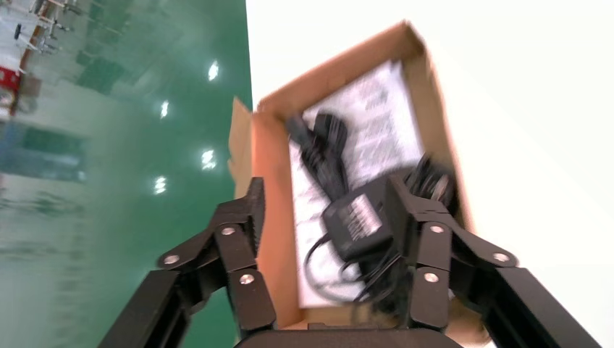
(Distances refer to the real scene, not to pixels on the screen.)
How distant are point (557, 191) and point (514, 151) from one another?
53 millimetres

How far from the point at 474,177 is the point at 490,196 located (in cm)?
2.6

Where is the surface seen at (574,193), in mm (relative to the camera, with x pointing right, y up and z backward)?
(224, -14, -263)

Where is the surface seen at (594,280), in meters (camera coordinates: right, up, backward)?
(0.213, -0.076, -0.232)

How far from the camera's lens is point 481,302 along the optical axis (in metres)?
0.10

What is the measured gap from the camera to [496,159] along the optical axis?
0.31m

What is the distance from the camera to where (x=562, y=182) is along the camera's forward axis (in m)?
0.27

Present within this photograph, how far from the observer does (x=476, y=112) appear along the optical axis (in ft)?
1.13

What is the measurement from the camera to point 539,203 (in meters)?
0.27

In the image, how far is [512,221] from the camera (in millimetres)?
277

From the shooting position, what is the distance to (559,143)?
11.33 inches

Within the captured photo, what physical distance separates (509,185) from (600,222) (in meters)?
0.07

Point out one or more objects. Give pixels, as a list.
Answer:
- cable (332, 174)
- leaflet (384, 123)

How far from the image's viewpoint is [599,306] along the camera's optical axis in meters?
0.23

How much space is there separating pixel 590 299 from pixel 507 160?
13.0 centimetres
